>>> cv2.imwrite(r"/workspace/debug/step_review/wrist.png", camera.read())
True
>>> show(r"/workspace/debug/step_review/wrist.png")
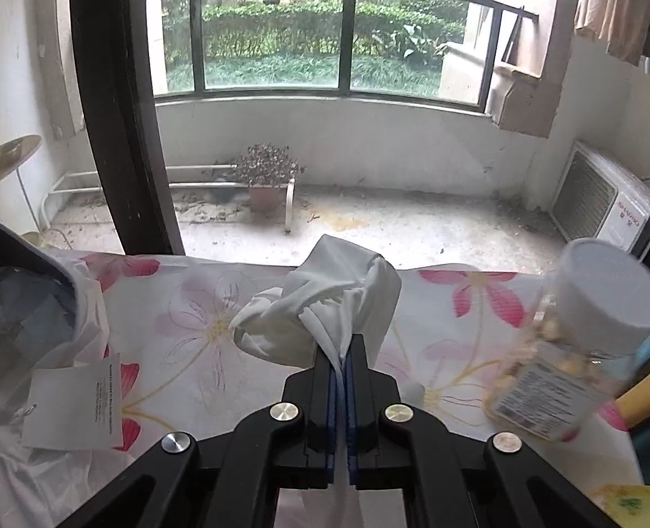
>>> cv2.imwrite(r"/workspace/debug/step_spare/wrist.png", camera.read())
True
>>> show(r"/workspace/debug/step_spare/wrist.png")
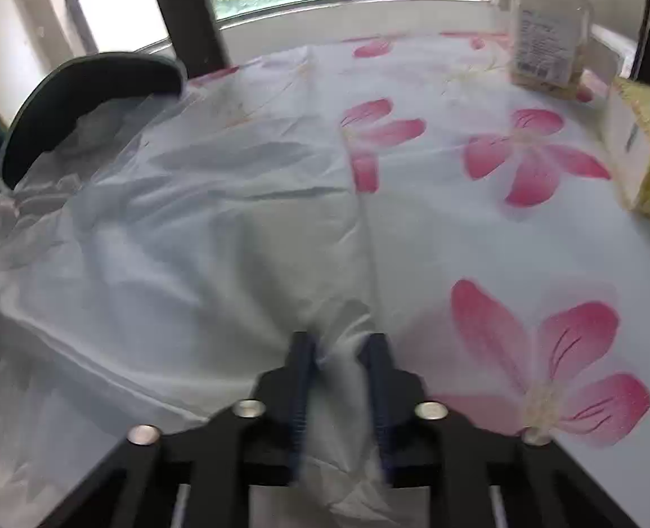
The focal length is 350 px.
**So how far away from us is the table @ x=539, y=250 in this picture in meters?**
Roughly 0.14 m.

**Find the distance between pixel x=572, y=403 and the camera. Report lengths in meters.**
Roughly 0.10 m.

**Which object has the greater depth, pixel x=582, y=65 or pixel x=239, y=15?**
Pixel x=239, y=15.

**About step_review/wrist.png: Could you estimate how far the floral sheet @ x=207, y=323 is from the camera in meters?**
Roughly 0.27 m.

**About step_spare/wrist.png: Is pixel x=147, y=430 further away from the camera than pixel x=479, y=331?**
No.

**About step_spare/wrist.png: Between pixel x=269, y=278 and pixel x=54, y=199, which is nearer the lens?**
Pixel x=269, y=278.

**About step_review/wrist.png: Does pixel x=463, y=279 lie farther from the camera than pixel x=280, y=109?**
No.

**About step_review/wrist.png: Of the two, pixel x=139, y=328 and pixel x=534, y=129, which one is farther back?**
Pixel x=534, y=129.

